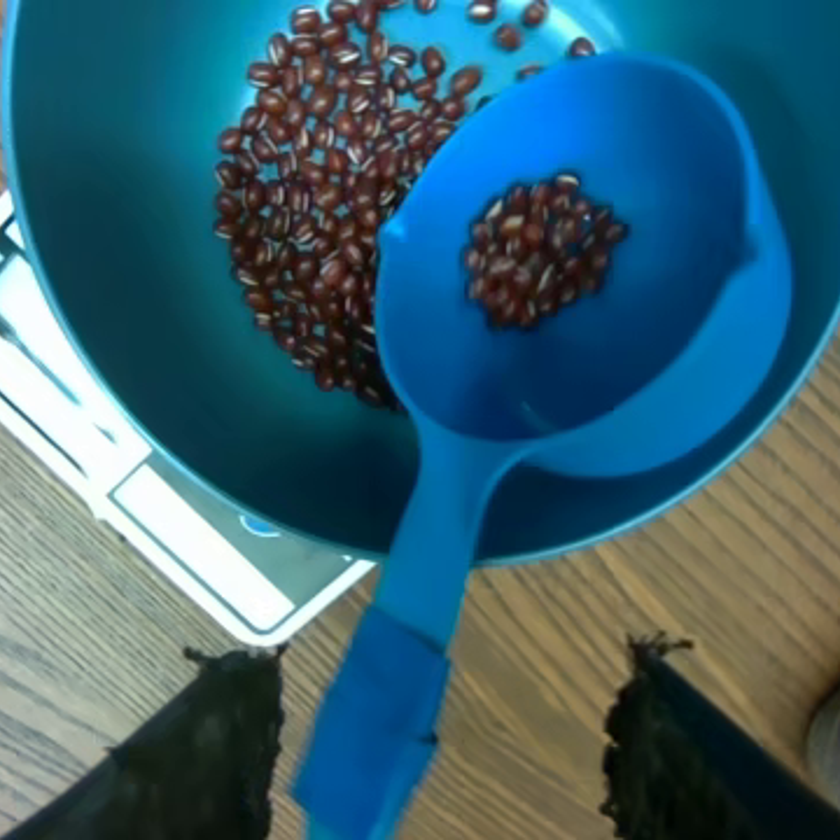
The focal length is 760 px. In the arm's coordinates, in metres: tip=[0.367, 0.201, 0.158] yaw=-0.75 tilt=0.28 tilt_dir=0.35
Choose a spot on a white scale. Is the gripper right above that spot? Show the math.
White scale: at (264, 579)
Where the gripper would land: (435, 604)
Error right in the picture: about -0.043 m
Error up in the picture: about -0.042 m (as if seen from straight overhead; perspective puts the point's pixel above the landing spot)
Picture right, in the arm's axes = (cos(yaw), sin(yaw)) = (cos(-0.75), sin(-0.75)) = (0.732, -0.682)
Picture up, in the arm's axes = (-sin(yaw), cos(yaw)) = (0.682, 0.732)
Move = error right * picture right + error up * picture up = -0.043 * (0.732, -0.682) + (-0.042) * (0.682, 0.732) = (-0.060, -0.001) m
New position = tip + move = (0.367, 0.201) + (-0.060, -0.001) = (0.307, 0.200) m
Length of the move = sqrt((-0.060)^2 + (-0.001)^2) = 0.060 m
Lined up (within 0.02 m)? 0.060 >= 0.02, so no
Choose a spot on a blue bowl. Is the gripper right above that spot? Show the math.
Blue bowl: at (124, 71)
Where the gripper would land: (435, 604)
Error right in the picture: about -0.061 m
Error up in the picture: about 0.096 m
Picture right, in the arm's axes = (cos(yaw), sin(yaw)) = (cos(-0.75), sin(-0.75)) = (0.732, -0.682)
Picture up, in the arm's axes = (-sin(yaw), cos(yaw)) = (0.682, 0.732)
Move = error right * picture right + error up * picture up = -0.061 * (0.732, -0.682) + 0.096 * (0.682, 0.732) = (0.021, 0.112) m
New position = tip + move = (0.367, 0.201) + (0.021, 0.112) = (0.388, 0.313) m
Length of the move = sqrt(0.021^2 + 0.112^2) = 0.114 m
Lined up (within 0.02 m)? 0.114 >= 0.02, so no
